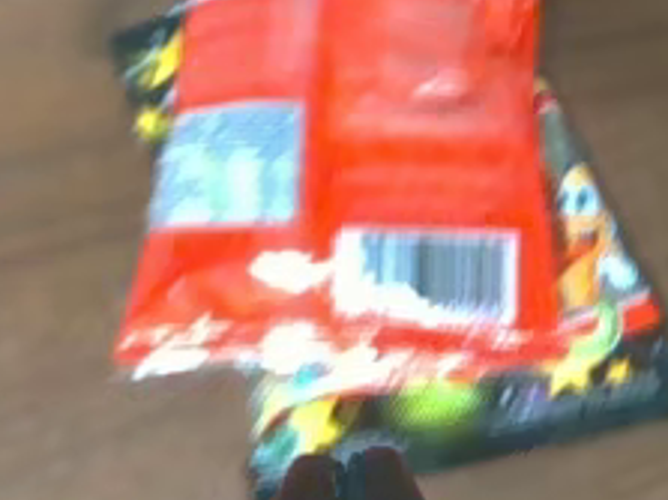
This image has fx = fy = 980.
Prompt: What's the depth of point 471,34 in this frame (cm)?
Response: about 25.6 cm

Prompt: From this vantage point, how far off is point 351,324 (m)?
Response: about 0.248 m

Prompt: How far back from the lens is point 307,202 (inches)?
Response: about 9.7 in

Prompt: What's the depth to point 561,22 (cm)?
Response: about 28.4 cm

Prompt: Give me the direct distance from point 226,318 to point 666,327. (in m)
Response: about 0.120 m

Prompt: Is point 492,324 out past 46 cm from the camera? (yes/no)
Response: no

